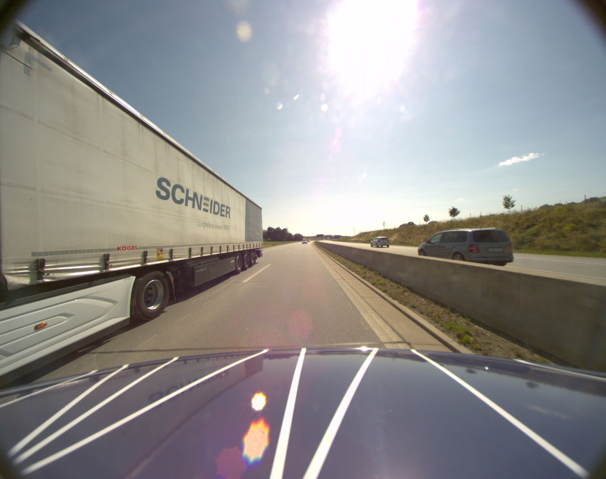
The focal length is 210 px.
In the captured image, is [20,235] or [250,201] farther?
[250,201]

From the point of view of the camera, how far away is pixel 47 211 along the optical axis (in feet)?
8.47

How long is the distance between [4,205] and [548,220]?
29.8 metres

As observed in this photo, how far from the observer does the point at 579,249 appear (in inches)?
195

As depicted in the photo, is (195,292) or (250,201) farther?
(250,201)

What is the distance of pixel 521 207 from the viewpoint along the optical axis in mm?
22550

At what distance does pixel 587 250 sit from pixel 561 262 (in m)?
0.49

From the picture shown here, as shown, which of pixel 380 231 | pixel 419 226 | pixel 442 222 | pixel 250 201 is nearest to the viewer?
pixel 250 201

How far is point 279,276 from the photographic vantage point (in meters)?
9.79

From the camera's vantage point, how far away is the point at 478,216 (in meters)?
30.6

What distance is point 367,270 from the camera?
976 centimetres

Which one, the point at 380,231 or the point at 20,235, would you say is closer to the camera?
the point at 20,235

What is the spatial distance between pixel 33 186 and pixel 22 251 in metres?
0.75

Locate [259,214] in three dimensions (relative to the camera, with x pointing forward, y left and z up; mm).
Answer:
(14336, 3034, 1826)

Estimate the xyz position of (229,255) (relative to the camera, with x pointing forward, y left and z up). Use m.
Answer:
(9.69, 3.42, -0.63)

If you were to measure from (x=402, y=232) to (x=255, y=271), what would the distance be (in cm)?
4347

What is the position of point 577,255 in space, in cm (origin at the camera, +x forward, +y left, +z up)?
(500, -641, -31)

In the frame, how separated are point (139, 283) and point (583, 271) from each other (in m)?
9.74

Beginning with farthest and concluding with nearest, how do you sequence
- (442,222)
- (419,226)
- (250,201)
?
(419,226) > (442,222) > (250,201)

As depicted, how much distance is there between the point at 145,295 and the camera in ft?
13.4

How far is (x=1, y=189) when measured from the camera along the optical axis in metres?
2.29

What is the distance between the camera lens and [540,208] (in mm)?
21481

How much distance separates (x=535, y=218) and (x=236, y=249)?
27770mm
